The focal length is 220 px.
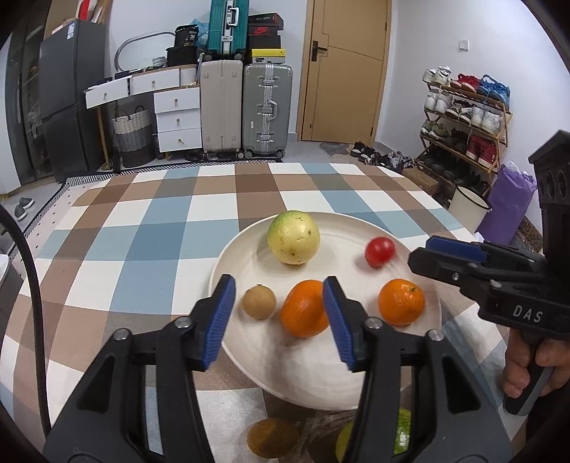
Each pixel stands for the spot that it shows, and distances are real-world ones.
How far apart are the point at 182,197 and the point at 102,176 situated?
6.470 ft

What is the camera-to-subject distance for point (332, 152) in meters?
2.28

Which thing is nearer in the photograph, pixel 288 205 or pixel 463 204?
pixel 288 205

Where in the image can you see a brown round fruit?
(273, 437)

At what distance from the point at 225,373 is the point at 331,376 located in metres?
0.09

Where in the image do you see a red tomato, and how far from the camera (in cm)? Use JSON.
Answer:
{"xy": [379, 251], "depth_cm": 23.0}

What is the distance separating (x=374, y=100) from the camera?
228.4cm

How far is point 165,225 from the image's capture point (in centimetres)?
28.8

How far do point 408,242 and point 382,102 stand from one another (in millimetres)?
2803

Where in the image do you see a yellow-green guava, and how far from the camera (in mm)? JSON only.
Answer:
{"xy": [293, 237], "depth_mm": 212}

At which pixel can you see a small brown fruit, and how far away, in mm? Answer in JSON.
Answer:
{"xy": [259, 301], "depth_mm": 174}

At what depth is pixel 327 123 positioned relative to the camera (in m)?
2.42

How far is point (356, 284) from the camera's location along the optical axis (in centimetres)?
22.4

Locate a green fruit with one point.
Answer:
(400, 432)

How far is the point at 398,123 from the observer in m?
2.15

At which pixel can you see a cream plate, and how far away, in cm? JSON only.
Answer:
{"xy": [341, 377], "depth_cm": 14.3}

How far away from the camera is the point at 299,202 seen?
36.2 centimetres

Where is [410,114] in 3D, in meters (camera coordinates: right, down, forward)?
(1.479, -1.222, 1.917)

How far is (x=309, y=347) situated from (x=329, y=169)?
1.354 feet

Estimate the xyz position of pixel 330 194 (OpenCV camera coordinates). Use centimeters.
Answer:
(9.4, -5.3, 39.4)

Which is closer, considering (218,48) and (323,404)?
(323,404)

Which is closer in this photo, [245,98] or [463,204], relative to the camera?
[463,204]

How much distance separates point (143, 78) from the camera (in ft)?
4.11
